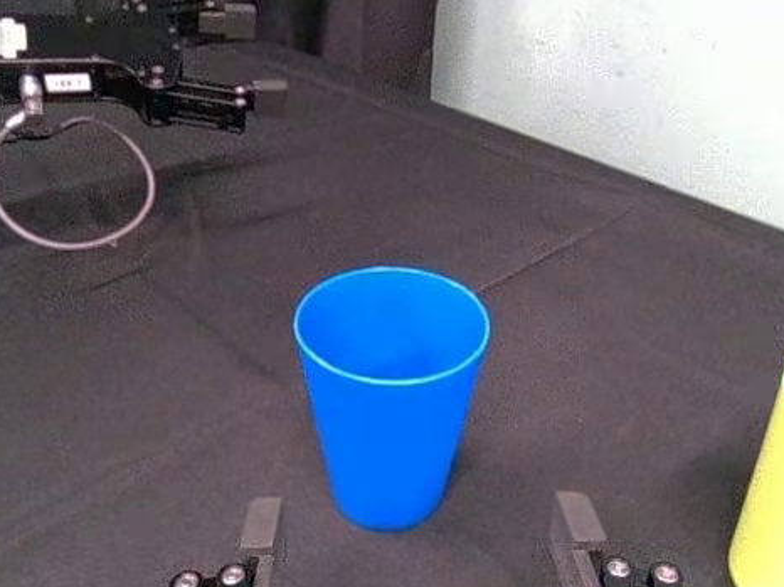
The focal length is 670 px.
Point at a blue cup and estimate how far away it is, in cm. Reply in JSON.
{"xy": [394, 338], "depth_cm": 25.5}
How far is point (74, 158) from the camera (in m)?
0.524
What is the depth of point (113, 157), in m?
0.529
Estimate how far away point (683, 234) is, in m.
0.433
